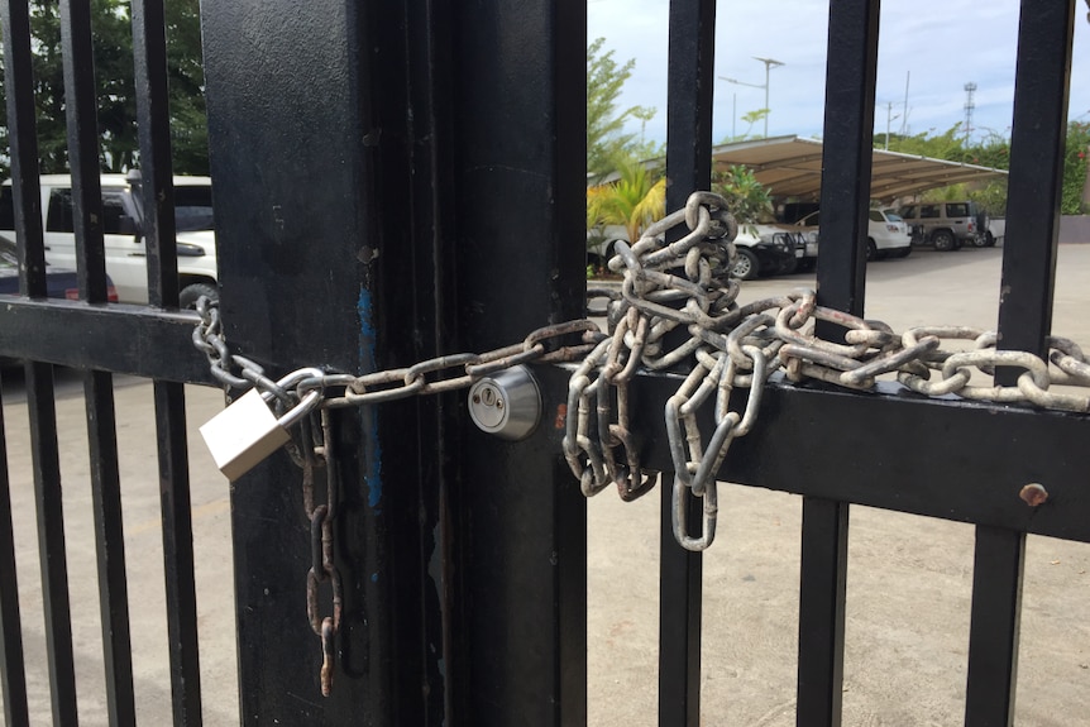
Question: What depth does the camera see the padlock at <256, 426> at, in inches? Just the number.
Answer: 33.0

Question: What's the z-distance of the surface at <998, 602> from the camera, in inches? Just the number.
Answer: 29.7

Question: how much further is the surface at <173, 502> than the surface at <484, 106> from the cam
Use inches. Just the number.
Answer: 7.8

Question: Give me the range from the camera to the lock cylinder at <506, 403>. Use inches. Just the number.
Answer: 33.2

